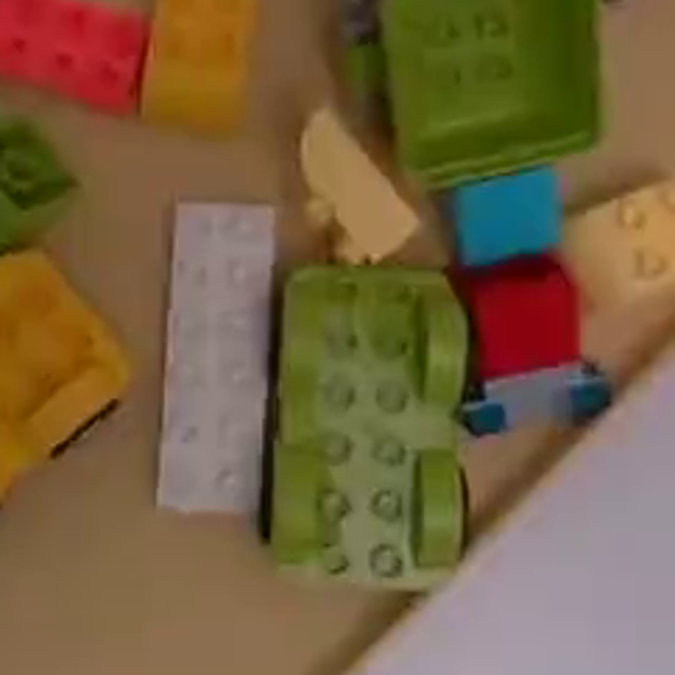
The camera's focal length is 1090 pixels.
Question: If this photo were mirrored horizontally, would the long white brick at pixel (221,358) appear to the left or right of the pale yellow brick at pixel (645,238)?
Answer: right

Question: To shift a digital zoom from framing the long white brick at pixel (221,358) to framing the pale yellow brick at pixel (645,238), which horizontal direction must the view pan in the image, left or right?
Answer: right

